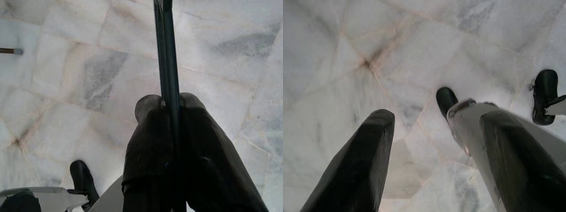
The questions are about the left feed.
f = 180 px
Estimate the camera's range to the spot at [254, 27]. Give it in metres. Roughly is fine. Reply in plain English.

0.60 m or so.

Is the spot at [77, 188] less than 1 m away from where the picture was taken?

yes

Does the gap between the lens and the spot at [230, 9] exceed 0.94 m?

no

What's the camera's distance to the spot at [122, 49]? Give it in metres. Roughly is fine. Reply in plain English.

Roughly 0.68 m from the viewpoint.

